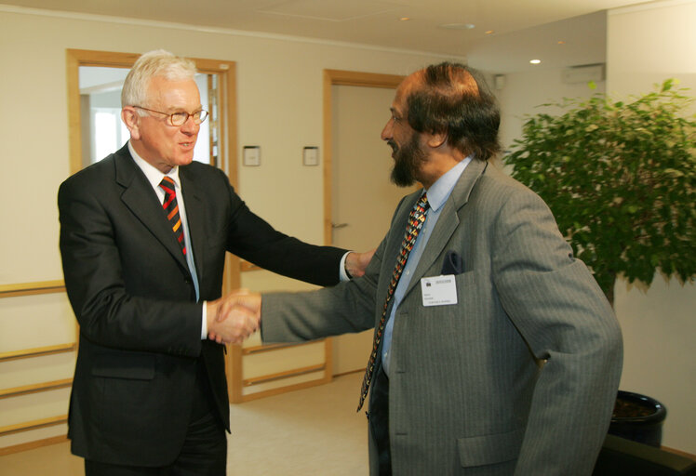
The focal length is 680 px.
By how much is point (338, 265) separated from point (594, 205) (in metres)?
1.20

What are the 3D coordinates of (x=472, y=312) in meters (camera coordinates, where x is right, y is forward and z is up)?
(0.27, 1.50, -0.17)

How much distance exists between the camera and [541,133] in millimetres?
3121

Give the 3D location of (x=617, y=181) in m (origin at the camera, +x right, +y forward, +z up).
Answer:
(1.19, 2.99, 0.25)

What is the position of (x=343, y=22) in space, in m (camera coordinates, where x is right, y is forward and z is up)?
(-0.03, 4.82, 1.53)

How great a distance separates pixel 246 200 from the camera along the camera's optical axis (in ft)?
17.1

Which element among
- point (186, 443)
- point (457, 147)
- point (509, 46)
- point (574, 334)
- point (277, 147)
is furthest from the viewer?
point (509, 46)

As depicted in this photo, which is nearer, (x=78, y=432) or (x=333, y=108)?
(x=78, y=432)

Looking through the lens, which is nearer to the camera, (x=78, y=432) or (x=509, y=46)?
(x=78, y=432)

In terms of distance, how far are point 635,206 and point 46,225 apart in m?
3.49

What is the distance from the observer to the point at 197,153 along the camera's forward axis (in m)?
5.58

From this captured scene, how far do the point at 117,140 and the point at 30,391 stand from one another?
18.0ft

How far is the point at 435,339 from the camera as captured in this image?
1.54 meters

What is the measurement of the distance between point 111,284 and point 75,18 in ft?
10.3

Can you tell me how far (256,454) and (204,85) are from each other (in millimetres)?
2881

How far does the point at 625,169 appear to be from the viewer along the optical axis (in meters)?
3.00

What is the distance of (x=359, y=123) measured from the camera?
5973 millimetres

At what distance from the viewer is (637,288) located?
4.15 metres

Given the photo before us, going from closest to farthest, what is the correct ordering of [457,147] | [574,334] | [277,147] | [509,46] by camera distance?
[574,334] < [457,147] < [277,147] < [509,46]

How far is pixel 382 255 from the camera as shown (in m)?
2.13

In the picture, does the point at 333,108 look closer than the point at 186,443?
No

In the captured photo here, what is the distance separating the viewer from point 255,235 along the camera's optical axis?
2.53 meters

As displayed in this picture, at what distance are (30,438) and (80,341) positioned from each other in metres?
2.88
